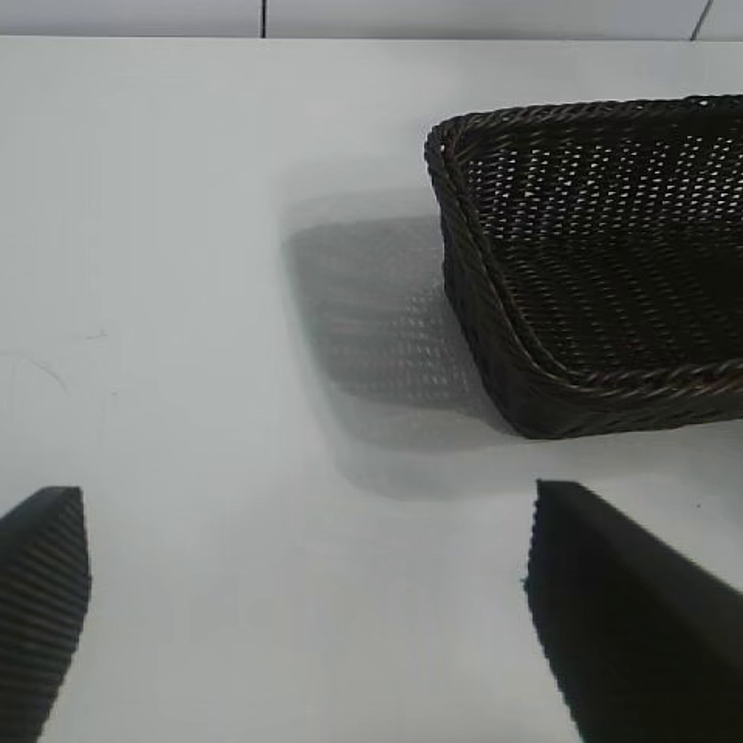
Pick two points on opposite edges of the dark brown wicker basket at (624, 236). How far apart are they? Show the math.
Physical size ≈ 18.9 cm
Edges: (612, 103), (632, 429)
Size in pixels = √((632 − 612)² + (429 − 103)²) = 327 px
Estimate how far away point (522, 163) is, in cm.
46.7
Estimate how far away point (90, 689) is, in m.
0.335
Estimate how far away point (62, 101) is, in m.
0.598
